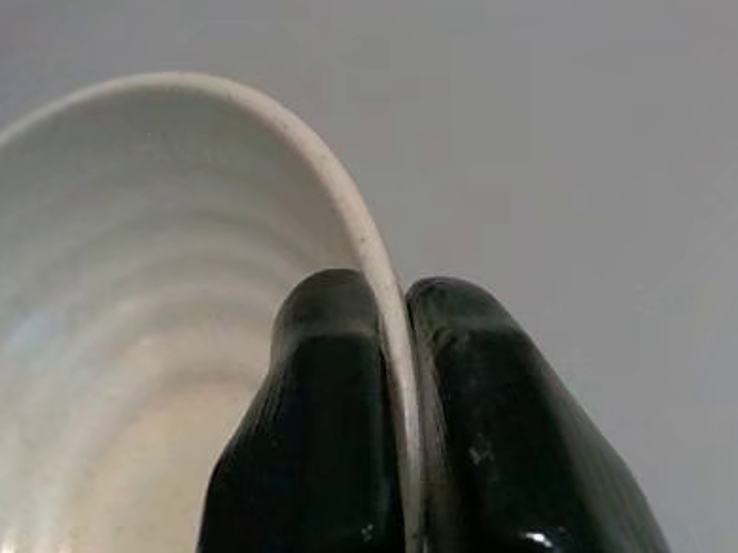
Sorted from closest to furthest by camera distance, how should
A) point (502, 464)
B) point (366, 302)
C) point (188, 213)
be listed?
point (502, 464) → point (366, 302) → point (188, 213)

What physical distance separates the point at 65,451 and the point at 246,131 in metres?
0.093

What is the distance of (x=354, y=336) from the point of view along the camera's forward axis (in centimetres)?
7.8

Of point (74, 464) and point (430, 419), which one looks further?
point (74, 464)

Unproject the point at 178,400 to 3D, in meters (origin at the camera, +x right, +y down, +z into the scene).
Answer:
(-0.042, 0.027, 0.168)

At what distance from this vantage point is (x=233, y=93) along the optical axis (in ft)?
0.398

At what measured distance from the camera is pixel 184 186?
0.153 metres

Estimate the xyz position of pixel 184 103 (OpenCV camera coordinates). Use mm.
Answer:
(-33, -31, 135)

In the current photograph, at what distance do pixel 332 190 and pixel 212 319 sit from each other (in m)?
0.072

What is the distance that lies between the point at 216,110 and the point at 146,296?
2.19 inches

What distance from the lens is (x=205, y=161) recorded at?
0.145 metres

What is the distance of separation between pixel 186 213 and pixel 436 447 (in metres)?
0.100

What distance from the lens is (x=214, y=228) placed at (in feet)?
0.514

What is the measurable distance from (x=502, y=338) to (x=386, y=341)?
1.3 centimetres

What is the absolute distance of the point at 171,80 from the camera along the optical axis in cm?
13.3

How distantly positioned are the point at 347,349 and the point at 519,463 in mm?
20

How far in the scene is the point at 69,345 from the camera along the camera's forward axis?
0.568ft

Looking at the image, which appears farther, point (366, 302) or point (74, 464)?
point (74, 464)

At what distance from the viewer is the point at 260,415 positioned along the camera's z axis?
2.83 inches

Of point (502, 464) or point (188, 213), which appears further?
point (188, 213)

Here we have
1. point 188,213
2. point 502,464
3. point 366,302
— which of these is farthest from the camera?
point 188,213

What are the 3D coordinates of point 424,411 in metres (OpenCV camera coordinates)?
(0.006, 0.014, 0.079)

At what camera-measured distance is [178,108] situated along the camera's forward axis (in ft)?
0.449
